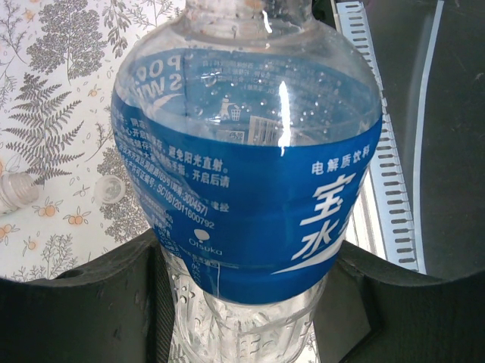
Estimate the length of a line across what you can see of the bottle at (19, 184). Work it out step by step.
Real size ≈ 3.9 cm
Opposite edges: (19, 172), (19, 208)
Size in the image = 208 - 172 = 36 px
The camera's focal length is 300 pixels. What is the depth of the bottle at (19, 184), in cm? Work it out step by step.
Depth = focal length × real size / size in the image = 300 × 3.9 / 36 = 32.5 cm
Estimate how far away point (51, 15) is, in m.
0.410
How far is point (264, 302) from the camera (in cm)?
7.6
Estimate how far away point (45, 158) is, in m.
0.361
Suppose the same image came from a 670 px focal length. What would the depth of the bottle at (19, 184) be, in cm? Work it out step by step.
Depth = focal length × real size / size in the image = 670 × 3.9 / 36 = 72.6 cm
